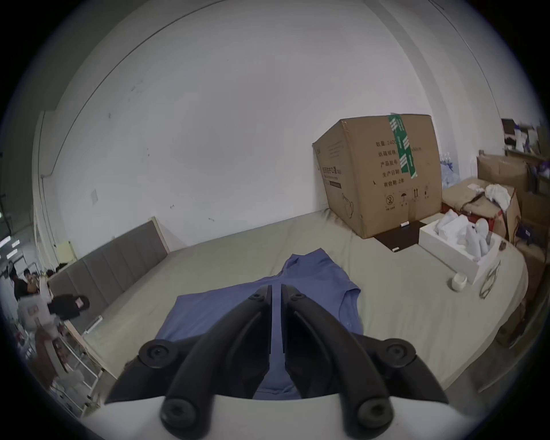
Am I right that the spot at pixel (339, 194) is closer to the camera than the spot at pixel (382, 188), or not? no
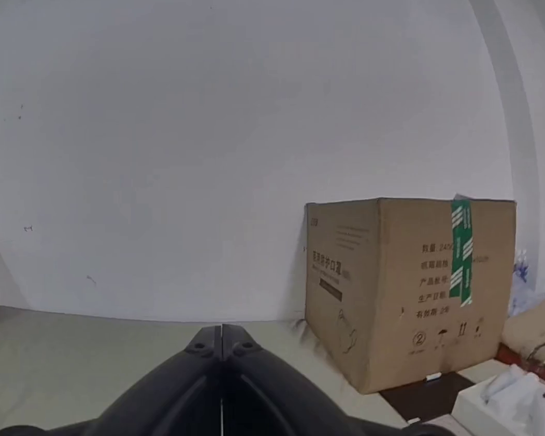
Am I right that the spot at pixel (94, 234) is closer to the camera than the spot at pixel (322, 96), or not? yes
